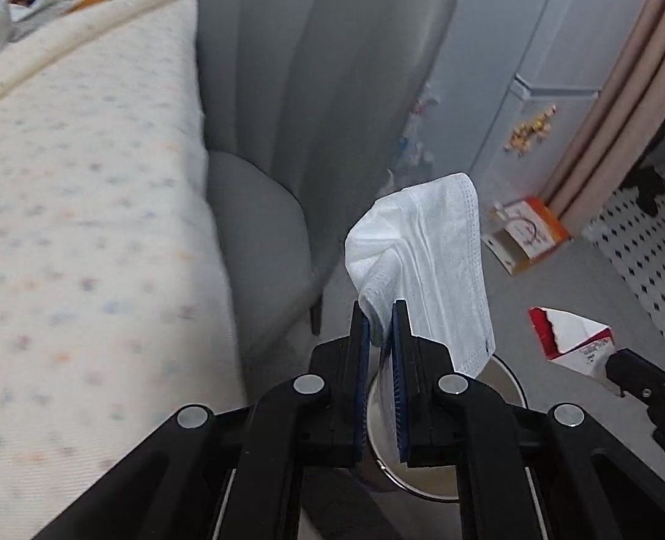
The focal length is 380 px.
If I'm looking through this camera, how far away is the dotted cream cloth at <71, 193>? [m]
0.186 m.
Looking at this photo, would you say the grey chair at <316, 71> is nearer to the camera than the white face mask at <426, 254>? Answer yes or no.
No.
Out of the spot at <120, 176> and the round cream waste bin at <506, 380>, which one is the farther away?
The round cream waste bin at <506, 380>.
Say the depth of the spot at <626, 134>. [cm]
84.4 cm.
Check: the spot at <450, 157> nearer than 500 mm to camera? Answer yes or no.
No.
